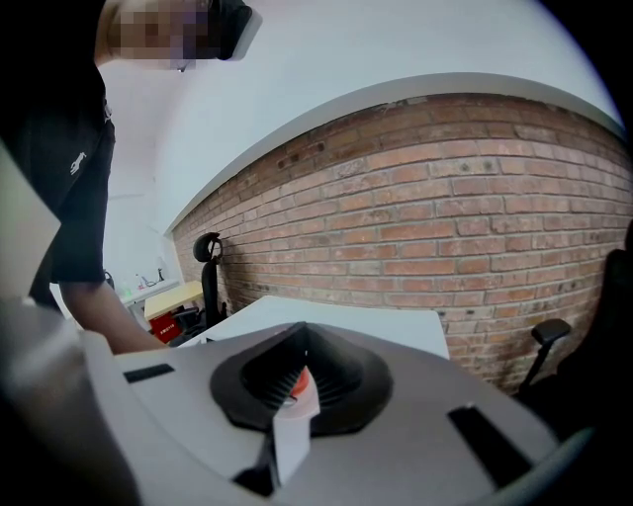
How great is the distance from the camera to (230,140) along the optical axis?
0.494m

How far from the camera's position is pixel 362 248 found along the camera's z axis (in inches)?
19.10

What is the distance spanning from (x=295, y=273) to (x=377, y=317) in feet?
1.233

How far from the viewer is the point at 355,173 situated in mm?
441

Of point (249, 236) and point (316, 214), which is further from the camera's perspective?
point (249, 236)

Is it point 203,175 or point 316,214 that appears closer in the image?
point 316,214

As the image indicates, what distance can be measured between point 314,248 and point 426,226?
15.43 inches

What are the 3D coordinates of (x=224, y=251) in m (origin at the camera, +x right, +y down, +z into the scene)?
(-0.625, 0.003, 0.917)

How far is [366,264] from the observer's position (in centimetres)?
48.9

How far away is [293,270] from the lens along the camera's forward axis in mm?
649

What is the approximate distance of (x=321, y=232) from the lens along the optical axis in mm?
547

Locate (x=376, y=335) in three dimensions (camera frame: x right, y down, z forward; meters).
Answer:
(0.172, 0.243, 0.378)

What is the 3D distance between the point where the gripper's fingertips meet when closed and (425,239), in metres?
0.438

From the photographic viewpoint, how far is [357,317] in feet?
1.571

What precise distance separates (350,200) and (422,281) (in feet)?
1.145

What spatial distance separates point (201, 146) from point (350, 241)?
96.4 cm

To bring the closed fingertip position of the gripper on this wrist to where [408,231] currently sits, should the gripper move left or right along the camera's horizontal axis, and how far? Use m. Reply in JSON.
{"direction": "right", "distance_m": 0.283}

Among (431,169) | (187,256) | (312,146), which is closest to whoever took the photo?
(431,169)

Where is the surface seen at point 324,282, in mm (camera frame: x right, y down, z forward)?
(34, 124, 584)

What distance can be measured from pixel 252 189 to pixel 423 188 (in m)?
0.702

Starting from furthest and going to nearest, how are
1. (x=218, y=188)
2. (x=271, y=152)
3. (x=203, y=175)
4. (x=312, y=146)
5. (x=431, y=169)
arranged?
1. (x=218, y=188)
2. (x=203, y=175)
3. (x=271, y=152)
4. (x=312, y=146)
5. (x=431, y=169)

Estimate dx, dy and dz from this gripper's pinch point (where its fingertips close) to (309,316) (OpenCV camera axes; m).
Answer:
(-0.021, 0.197, 0.434)

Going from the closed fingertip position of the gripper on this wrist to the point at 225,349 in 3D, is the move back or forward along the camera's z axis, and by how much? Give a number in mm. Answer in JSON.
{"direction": "back", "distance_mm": 42}

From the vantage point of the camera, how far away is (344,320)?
47.7cm

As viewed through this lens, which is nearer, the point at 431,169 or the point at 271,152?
the point at 431,169

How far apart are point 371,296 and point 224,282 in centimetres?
104.0

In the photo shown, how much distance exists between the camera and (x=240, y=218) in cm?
75.5
